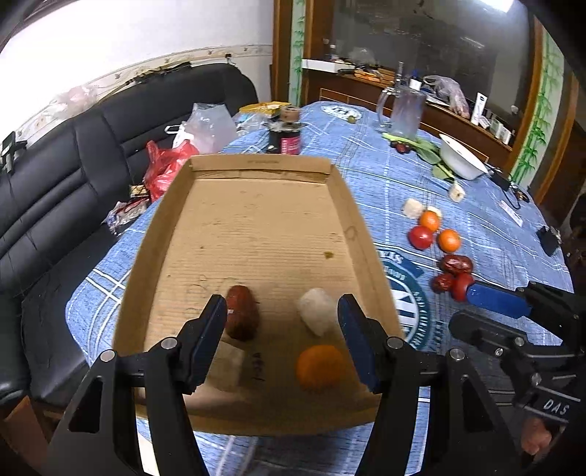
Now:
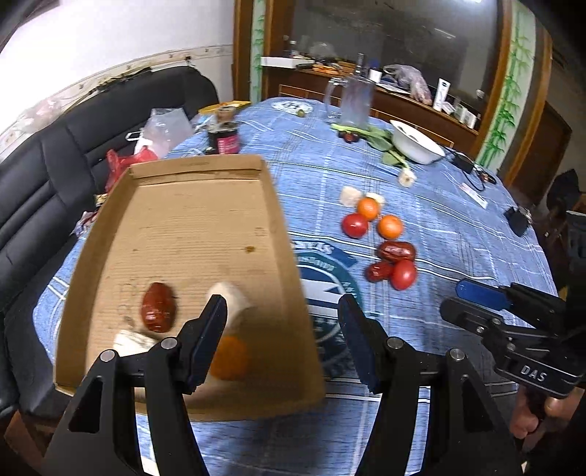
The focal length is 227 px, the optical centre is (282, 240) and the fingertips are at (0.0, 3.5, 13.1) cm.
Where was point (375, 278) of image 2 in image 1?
[440, 289]
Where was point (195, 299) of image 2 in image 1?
[277, 304]
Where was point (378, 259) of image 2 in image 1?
[440, 271]
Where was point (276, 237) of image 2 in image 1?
[354, 244]
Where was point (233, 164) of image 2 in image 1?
[303, 166]
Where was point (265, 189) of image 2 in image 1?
[334, 194]
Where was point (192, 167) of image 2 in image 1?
[260, 165]
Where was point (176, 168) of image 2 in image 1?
[242, 164]
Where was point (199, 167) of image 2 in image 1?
[266, 166]
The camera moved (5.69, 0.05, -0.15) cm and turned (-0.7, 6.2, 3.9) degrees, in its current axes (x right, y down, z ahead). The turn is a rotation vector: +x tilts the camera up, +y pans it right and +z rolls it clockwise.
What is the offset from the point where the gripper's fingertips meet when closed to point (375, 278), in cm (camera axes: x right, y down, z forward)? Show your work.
Match in image 1: (440, 289)
Lens distortion: too large to triangulate
Estimated depth ≈ 21.5 cm
Right of the camera ≈ 9.5 cm
Down from the camera ≈ 3.9 cm
From the fingertips = (right, down, depth) − fingertips = (9.5, 3.9, 21.5) − (0.0, 3.5, 13.1) = (9.5, 0.4, 8.4) cm
Between the fingers? no
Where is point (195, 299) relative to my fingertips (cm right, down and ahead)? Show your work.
Match in image 1: (277, 304)
Lens distortion: too large to triangulate
Estimated depth ≈ 18.6 cm
Right of the camera ≈ -7.8 cm
Down from the camera ≈ 5.3 cm
From the fingertips = (right, down, depth) − fingertips = (-7.8, 5.3, 18.6) − (0.0, 3.5, 13.1) = (-7.8, 1.8, 5.5) cm
Between the fingers? no
